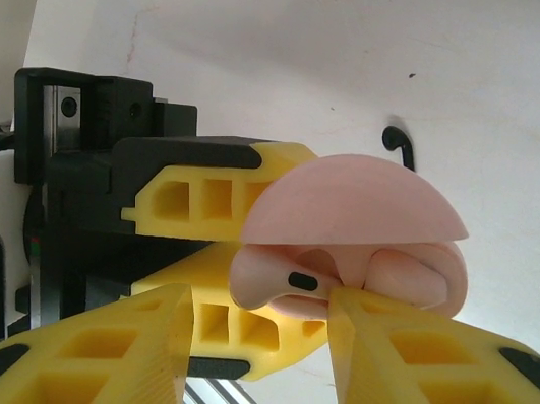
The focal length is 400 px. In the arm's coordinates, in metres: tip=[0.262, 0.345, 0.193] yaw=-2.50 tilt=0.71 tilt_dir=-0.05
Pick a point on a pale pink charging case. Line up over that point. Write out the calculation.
Pale pink charging case: pixel (354, 201)
Where the gripper would land: (260, 303)
Error right in the image: about 0.023 m
Error up in the image: about 0.026 m
Image right, in the arm's axes = (cos(yaw), sin(yaw)) = (cos(-2.50), sin(-2.50)) = (-0.801, -0.598)
Image up, in the arm's axes = (-sin(yaw), cos(yaw)) = (0.598, -0.801)
Move = error right * image right + error up * image up = 0.023 * (-0.801, -0.598) + 0.026 * (0.598, -0.801) = (-0.003, -0.035) m
New position = tip + move = (0.262, 0.345) + (-0.003, -0.035) = (0.259, 0.310) m
Length of the move = sqrt((-0.003)^2 + (-0.035)^2) = 0.035 m
Lined up to begin with (within 0.02 m)? 0.035 >= 0.02, so no
